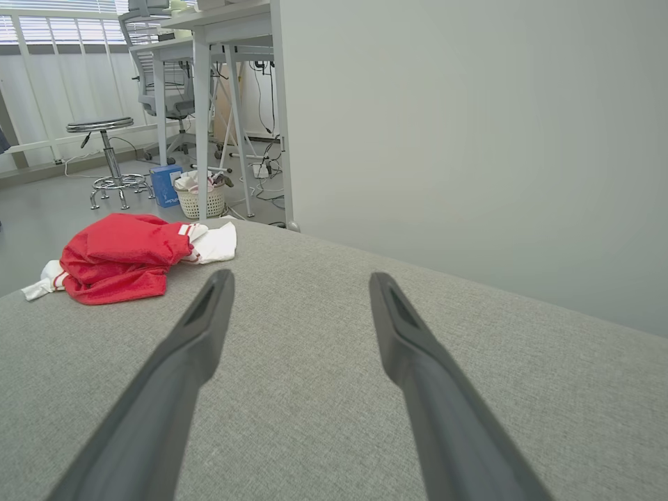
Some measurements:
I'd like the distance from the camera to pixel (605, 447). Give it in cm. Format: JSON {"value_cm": 22.5}
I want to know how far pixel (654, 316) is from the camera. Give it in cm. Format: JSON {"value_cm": 50.8}
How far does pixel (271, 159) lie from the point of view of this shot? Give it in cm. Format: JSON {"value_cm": 251.5}
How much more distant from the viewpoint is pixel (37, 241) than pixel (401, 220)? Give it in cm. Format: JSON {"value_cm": 74.4}
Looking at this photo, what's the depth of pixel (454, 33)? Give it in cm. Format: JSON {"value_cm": 51.5}
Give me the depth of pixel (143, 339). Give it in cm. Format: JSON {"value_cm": 30.7}
